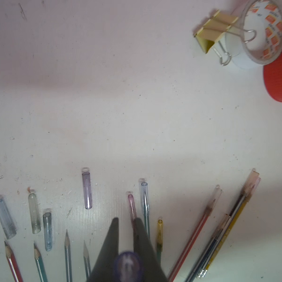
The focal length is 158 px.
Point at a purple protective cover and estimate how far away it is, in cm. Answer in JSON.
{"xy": [128, 266], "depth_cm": 6.6}
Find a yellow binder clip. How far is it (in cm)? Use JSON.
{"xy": [214, 31], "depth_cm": 22.2}
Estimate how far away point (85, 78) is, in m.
0.204
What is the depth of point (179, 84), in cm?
23.7
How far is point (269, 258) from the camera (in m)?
0.329
